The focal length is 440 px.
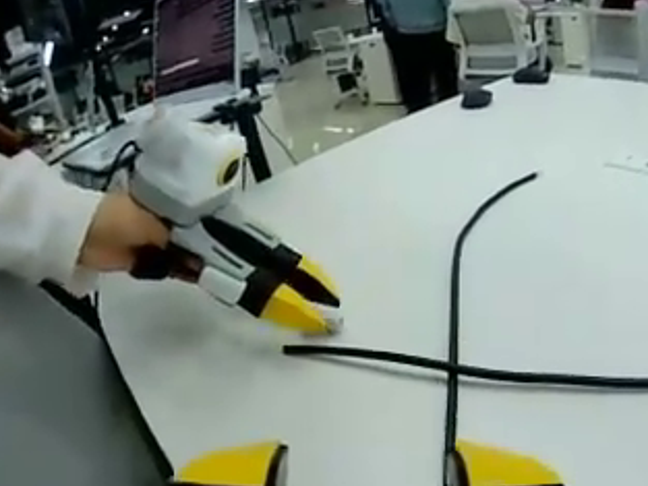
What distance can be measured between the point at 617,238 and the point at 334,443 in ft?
1.003

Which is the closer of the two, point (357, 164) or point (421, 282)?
point (421, 282)

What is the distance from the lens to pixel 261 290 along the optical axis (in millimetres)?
307

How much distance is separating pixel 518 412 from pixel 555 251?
18.2 centimetres

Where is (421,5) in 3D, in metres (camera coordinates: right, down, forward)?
(0.614, -1.614, 2.580)

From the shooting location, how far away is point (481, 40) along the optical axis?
7.813 ft

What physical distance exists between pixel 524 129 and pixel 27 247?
69.2 centimetres

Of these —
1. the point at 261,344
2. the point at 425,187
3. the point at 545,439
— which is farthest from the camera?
the point at 425,187

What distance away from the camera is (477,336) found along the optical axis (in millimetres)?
288

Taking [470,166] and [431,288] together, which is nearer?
[431,288]

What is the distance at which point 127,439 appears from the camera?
0.944 feet

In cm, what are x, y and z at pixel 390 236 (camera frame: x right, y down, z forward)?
(6.8, -0.7, 44.4)

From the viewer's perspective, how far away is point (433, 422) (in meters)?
0.236

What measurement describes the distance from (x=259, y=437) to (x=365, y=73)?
167.87 inches

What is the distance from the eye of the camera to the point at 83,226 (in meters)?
0.295

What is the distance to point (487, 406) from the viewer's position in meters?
0.234

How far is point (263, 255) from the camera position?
1.137ft

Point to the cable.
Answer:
(642,383)
